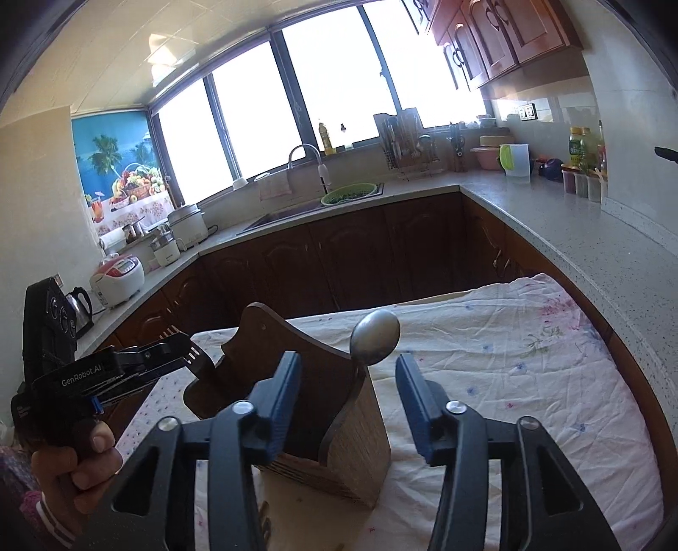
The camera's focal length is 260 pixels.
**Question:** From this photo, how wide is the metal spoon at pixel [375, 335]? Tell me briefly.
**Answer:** Around 1.5 in across.

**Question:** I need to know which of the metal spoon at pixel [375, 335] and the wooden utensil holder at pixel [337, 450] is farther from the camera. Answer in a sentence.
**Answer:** The metal spoon sits farther back.

